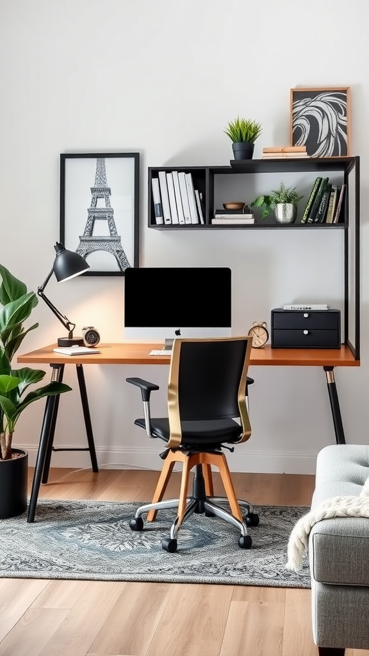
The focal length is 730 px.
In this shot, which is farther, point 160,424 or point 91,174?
point 91,174

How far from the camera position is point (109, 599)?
249cm

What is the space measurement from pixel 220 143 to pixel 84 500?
2054 millimetres

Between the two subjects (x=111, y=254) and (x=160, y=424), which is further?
(x=111, y=254)

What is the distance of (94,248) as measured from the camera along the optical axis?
414cm

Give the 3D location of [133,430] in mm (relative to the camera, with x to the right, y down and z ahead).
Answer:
(-297, 595, 4230)

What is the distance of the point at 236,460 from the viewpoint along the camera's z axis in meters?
4.14

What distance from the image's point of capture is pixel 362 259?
4000mm

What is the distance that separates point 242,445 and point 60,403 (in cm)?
109

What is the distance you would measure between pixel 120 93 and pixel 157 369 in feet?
5.19

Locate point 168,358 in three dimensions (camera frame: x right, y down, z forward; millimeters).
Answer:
(-76, 141, 3367)

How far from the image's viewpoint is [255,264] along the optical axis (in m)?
4.06

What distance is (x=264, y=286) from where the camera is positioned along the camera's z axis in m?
4.07

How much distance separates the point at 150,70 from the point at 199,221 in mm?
937

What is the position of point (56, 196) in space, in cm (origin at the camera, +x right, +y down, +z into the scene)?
(-73, -75, 418)

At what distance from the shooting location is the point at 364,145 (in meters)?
3.92

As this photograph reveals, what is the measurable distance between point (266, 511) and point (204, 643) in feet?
4.00

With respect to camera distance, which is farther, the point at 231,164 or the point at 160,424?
the point at 231,164

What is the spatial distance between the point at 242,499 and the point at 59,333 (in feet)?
4.75

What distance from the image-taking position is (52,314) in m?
4.23

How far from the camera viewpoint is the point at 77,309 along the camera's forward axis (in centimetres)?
420
